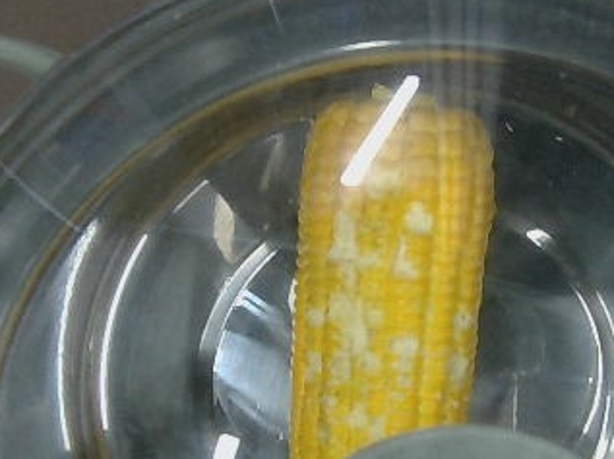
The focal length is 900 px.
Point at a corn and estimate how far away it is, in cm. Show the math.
Position in the image: (398, 227)
Edges: (297, 291), (479, 300)
Apparent size = √((479 - 297)² + (300 - 291)²) = 182 px
True size ≈ 4.8 cm
Distance from the camera = focal length · true size / apparent size = 900 · 4.8 / 182 = 23.7 cm
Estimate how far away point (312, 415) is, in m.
0.239
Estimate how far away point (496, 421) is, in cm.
30.1
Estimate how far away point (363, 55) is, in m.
0.200
